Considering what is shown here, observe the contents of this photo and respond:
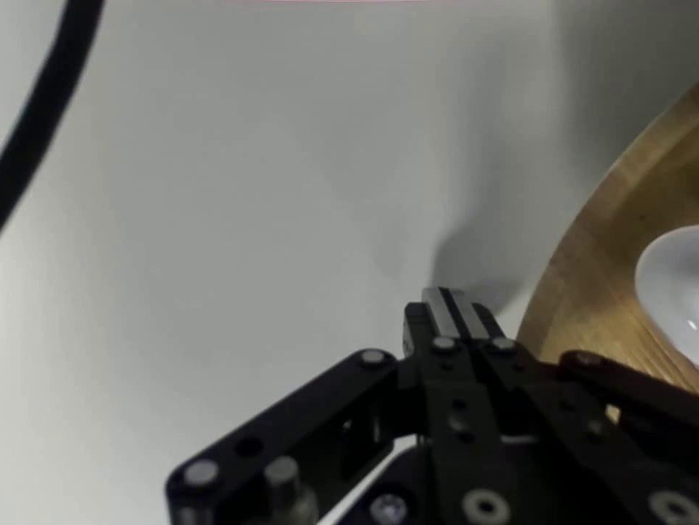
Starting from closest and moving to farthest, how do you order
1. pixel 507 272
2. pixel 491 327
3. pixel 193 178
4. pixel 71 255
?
pixel 491 327 < pixel 507 272 < pixel 193 178 < pixel 71 255

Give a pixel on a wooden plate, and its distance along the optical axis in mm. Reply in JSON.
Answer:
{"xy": [596, 309], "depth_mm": 156}

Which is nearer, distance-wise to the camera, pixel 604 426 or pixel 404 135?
pixel 604 426

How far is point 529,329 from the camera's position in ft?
0.502

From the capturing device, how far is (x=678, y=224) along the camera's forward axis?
147 millimetres

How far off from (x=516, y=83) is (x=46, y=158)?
191 mm

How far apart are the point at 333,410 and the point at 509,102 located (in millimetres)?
112

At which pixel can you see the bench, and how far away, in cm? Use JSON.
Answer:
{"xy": [215, 218], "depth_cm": 19.2}

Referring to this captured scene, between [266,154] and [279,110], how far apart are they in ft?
0.054

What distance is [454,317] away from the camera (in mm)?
143

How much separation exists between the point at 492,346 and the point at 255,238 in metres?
0.100

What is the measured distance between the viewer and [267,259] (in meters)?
0.188

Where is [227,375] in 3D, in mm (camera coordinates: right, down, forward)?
(-48, 45, 198)

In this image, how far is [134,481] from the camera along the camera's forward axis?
216mm

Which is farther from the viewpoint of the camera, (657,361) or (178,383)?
(178,383)

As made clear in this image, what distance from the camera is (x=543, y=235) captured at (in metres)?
0.159

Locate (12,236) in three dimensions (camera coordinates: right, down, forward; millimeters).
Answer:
(-151, -12, 223)

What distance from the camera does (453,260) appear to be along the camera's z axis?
0.168m

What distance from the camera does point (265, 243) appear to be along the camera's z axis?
187 mm
